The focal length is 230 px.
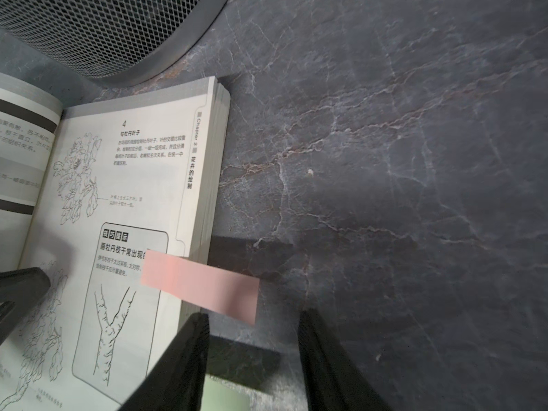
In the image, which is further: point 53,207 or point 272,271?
point 53,207

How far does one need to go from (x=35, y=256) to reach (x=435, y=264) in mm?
265

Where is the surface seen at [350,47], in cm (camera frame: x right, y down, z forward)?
(4.4, -8.5, 13.5)

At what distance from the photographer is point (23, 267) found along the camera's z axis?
0.551 ft

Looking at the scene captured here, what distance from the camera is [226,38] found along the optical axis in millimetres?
165

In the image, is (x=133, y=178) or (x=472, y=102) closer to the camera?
(x=472, y=102)

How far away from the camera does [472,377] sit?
9.8cm

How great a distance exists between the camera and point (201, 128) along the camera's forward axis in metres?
0.136

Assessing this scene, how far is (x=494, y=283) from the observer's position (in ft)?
0.330

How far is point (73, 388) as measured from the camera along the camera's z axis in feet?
0.436

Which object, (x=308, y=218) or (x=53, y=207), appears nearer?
(x=308, y=218)

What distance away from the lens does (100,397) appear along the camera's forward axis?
12.6 centimetres

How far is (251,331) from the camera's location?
125mm

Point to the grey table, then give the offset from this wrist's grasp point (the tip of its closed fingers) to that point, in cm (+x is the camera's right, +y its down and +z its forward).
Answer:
[410, 160], offset (7.3, -6.9, 2.1)

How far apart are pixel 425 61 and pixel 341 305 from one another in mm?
121

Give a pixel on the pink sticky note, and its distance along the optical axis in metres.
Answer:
(200, 284), 0.112 metres

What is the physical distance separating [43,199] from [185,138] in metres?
0.145

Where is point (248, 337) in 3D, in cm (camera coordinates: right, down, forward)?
(-1.4, 6.6, 12.4)

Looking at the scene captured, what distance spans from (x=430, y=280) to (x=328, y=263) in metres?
0.042
